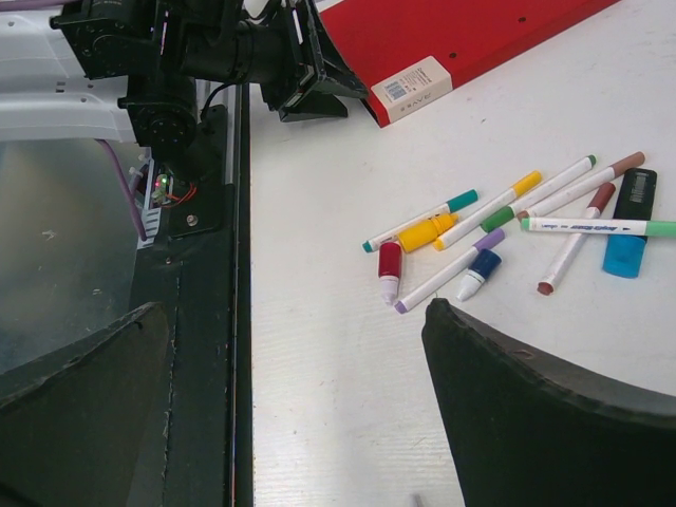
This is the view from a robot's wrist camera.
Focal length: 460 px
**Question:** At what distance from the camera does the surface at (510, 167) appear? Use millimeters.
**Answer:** 473 millimeters.

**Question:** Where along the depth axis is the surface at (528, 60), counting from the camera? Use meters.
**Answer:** Estimated at 0.527 meters.

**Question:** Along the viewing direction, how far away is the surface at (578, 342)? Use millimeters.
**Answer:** It's roughly 387 millimeters from the lens.

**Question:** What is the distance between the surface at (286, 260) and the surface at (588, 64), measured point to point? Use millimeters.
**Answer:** My estimate is 381 millimeters.

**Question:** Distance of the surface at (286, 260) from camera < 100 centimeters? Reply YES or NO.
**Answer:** YES.

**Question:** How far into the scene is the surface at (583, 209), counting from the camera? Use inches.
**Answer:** Maybe 16.9 inches.

